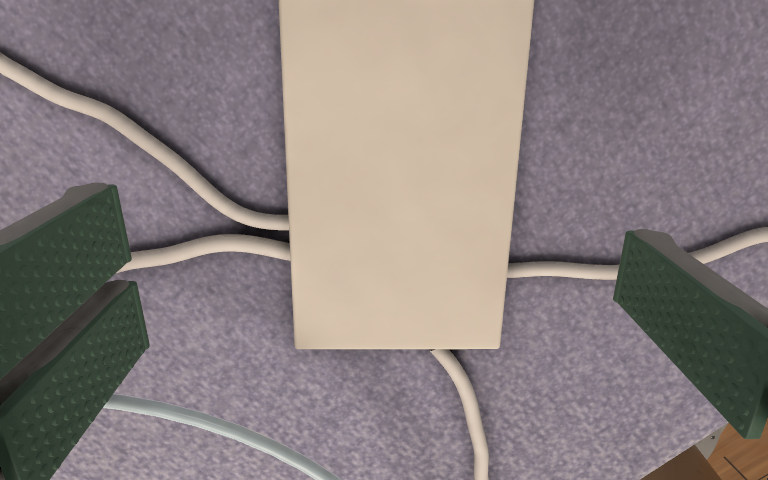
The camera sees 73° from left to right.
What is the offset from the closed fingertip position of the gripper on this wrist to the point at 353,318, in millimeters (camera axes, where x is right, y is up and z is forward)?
(-13, -28, 68)

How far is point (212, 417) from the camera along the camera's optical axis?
21.8cm

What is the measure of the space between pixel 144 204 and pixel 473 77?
0.510 feet

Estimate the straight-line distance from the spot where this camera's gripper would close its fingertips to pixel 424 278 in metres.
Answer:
0.066

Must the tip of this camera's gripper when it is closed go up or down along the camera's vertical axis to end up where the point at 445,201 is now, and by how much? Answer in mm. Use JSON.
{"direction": "up", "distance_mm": 26}

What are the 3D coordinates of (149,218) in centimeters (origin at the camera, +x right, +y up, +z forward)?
(-10.8, 1.0, 23.7)

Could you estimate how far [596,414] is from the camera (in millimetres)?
284

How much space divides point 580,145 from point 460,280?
80 mm

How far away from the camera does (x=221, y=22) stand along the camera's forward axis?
206mm

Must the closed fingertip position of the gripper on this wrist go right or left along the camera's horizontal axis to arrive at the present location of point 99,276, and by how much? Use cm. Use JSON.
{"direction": "left", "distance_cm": 8.2}

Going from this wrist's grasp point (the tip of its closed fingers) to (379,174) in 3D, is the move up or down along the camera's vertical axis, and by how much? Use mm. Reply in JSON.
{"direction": "up", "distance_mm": 38}

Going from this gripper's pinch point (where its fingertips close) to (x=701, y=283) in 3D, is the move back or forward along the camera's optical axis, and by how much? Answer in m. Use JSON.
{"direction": "back", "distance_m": 0.039}

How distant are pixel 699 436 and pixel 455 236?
194 mm

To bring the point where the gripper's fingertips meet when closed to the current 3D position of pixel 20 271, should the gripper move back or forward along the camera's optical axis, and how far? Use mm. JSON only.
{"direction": "back", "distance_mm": 56}

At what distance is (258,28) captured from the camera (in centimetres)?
20.7

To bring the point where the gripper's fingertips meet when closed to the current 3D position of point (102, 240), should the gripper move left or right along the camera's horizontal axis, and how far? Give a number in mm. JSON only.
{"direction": "left", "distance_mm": 82}

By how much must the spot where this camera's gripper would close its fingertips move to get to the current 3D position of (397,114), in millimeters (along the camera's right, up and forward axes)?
(7, 61, 38)

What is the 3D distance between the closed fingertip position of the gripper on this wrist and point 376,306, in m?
0.070

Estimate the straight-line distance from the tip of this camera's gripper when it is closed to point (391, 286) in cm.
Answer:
6.4

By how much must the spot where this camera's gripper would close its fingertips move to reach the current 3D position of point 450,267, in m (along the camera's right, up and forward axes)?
(0.032, -0.003, 0.061)
